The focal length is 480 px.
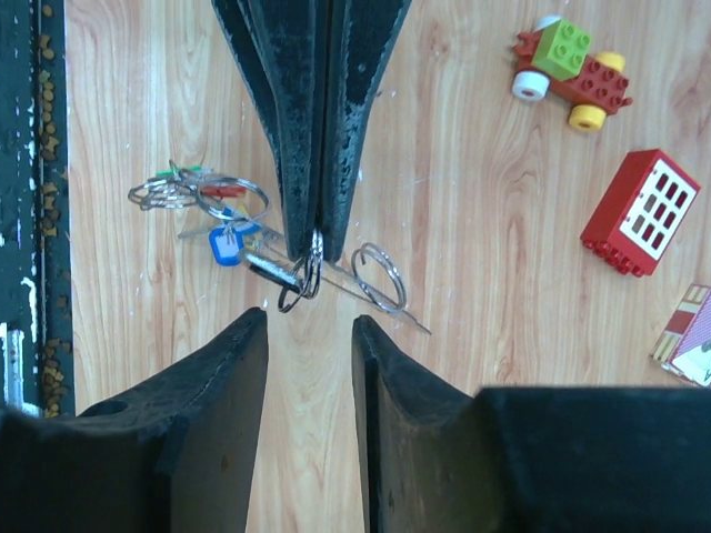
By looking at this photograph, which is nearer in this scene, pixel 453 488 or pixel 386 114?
pixel 453 488

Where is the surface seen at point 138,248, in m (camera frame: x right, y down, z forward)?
(-0.156, -0.013, 0.333)

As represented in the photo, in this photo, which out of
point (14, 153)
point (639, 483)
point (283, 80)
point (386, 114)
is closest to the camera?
point (639, 483)

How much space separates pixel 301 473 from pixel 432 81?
0.34 m

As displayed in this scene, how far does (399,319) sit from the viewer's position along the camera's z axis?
0.41 m

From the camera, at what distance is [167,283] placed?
342 millimetres

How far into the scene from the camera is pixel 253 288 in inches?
14.29

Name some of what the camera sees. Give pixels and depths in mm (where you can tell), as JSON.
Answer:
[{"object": "keyring", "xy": [308, 270]}, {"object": "blue tag", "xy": [223, 247], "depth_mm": 343}, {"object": "keys", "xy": [214, 212]}]

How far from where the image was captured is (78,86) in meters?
0.31

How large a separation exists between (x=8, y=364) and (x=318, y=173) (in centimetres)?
32.8

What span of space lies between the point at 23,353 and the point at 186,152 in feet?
0.59

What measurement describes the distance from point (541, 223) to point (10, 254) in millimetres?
424

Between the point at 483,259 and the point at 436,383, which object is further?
the point at 483,259

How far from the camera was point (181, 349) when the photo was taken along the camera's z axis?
1.151ft

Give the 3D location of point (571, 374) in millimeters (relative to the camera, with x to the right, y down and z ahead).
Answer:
(208, 105, 473)

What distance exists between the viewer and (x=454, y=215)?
411mm

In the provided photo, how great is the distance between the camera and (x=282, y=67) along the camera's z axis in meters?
0.09

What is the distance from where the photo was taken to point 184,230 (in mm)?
341
